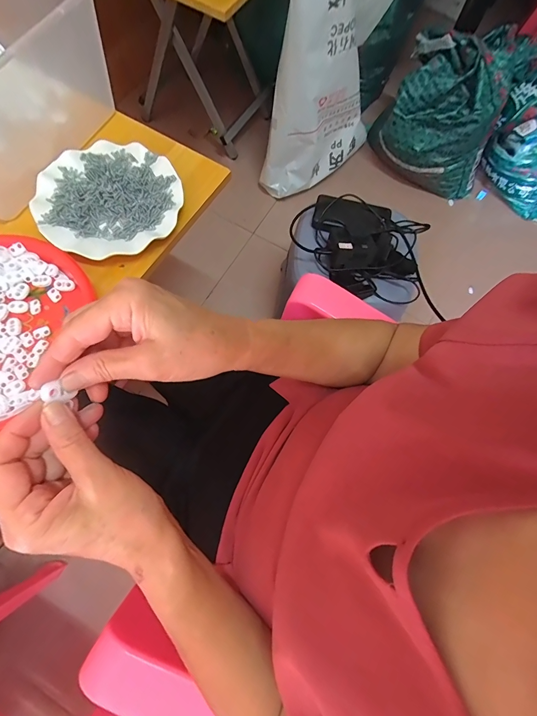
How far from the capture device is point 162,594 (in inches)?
8.70

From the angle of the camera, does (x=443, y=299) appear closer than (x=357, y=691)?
No

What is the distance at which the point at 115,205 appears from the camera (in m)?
0.434

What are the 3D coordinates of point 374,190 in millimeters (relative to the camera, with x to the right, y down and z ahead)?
(357, -560, 1114)

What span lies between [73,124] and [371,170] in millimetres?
895

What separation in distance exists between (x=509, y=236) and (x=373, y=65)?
685 millimetres

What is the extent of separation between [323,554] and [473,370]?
0.170 meters

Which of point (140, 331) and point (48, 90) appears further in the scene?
point (48, 90)

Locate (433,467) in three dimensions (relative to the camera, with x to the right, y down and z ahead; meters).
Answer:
(0.103, 0.068, 0.207)

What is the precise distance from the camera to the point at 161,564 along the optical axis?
218 millimetres

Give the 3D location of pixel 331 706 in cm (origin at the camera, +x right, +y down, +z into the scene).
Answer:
(3.6, 19.9, 18.9)

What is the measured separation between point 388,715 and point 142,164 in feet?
1.908

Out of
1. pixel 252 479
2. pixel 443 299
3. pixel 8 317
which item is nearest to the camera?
pixel 252 479

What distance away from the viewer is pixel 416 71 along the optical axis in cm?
81.2

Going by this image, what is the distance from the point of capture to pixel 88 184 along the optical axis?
44.2cm

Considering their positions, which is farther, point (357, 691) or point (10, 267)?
point (10, 267)

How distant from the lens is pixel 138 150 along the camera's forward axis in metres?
0.456

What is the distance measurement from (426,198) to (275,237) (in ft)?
1.689

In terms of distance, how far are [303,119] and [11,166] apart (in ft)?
2.176

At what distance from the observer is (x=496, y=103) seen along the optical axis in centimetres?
81.1

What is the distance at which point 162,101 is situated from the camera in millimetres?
981

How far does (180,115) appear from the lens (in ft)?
3.292

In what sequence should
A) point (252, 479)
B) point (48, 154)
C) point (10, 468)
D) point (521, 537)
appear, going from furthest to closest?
point (48, 154), point (252, 479), point (10, 468), point (521, 537)
